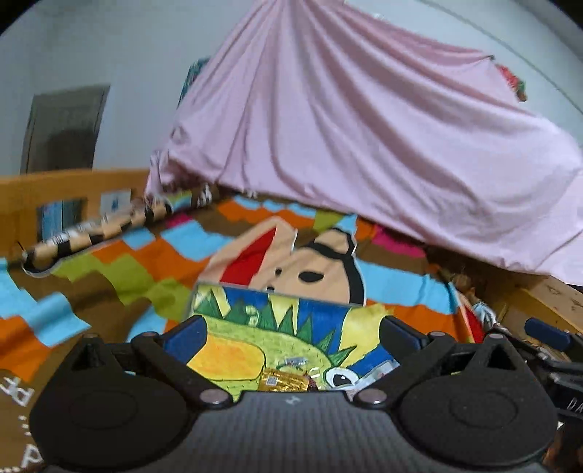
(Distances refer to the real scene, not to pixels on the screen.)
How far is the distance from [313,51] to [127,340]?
93.1 centimetres

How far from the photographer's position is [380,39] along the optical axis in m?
0.623

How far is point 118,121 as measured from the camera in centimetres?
97.4

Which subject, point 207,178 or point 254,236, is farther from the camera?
point 207,178

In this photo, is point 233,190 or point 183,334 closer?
point 183,334

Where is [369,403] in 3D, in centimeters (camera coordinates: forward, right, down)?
(5.7, 1.8, 3.7)

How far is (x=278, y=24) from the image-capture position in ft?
2.413

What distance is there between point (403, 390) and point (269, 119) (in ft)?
2.804

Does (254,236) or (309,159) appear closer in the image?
(254,236)

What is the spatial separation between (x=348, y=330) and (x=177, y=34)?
4.457 feet

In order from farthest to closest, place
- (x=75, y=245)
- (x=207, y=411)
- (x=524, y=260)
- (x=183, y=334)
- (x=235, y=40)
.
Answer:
(x=235, y=40) → (x=524, y=260) → (x=75, y=245) → (x=183, y=334) → (x=207, y=411)

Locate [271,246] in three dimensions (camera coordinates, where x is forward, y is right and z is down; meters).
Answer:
(0.522, -0.044, -0.013)

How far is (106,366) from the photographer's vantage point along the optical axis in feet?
0.202

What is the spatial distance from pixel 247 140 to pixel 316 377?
697 millimetres

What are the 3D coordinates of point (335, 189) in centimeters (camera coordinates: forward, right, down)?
(68.2, 10.7, -16.6)

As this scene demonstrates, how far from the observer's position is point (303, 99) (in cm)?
75.0

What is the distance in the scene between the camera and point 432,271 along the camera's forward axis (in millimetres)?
603

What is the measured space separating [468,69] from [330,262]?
1.042 metres

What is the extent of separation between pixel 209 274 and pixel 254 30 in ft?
2.914

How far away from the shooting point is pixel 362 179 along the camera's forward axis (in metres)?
0.678

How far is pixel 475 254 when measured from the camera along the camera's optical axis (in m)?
0.582

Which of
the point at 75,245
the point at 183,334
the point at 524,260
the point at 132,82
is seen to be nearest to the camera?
the point at 183,334

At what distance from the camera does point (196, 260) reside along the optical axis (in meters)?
0.451
